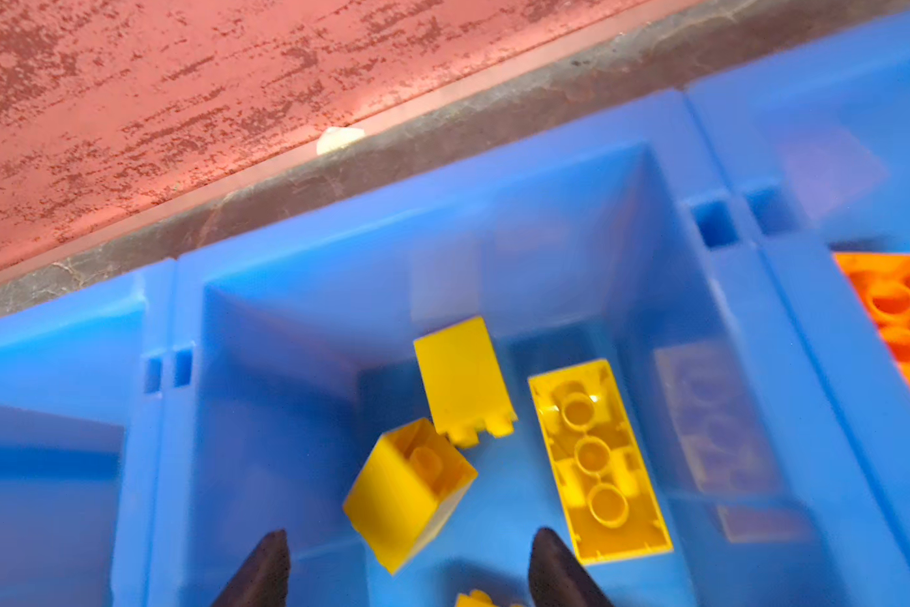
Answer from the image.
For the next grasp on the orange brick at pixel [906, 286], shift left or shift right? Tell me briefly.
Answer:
My answer: right.
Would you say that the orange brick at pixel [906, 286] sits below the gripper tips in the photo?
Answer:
No.
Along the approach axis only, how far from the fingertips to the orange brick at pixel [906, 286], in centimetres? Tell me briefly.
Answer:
Approx. 7.6 cm.
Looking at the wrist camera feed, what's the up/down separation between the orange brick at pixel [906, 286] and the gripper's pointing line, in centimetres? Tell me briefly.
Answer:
About 2.4 cm up.
